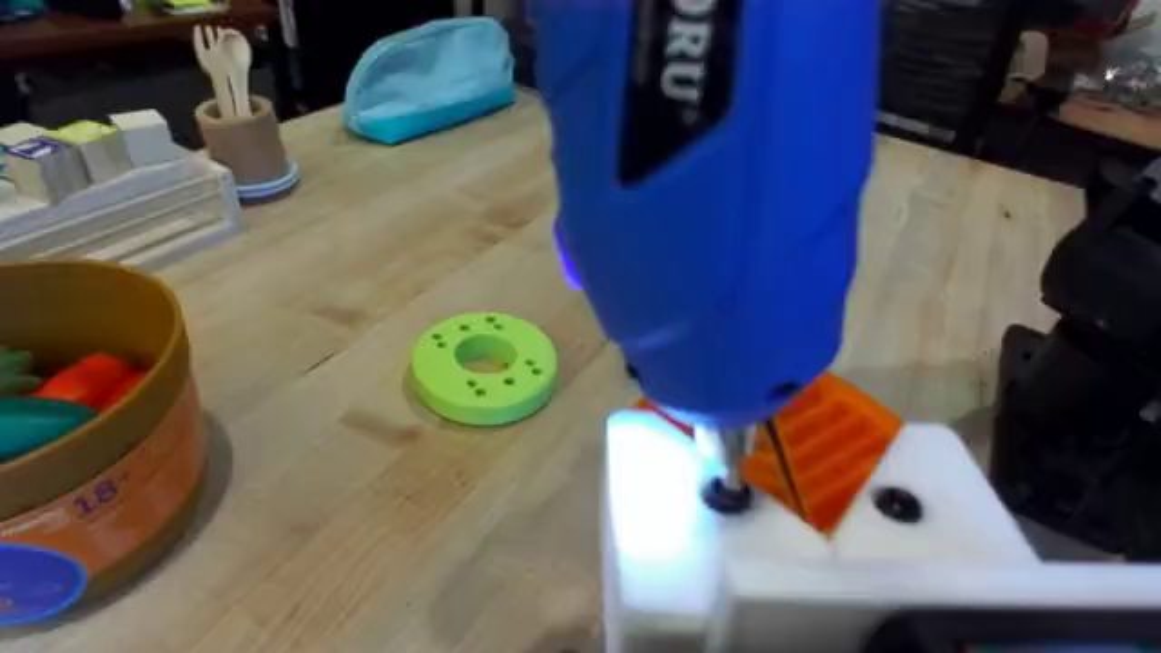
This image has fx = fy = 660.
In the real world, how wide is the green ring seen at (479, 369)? 9 cm
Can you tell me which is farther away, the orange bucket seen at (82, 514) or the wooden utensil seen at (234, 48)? The wooden utensil
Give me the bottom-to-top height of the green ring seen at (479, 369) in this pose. 2 cm
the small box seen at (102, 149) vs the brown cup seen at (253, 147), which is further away The brown cup
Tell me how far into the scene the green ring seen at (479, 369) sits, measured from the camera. 42 cm
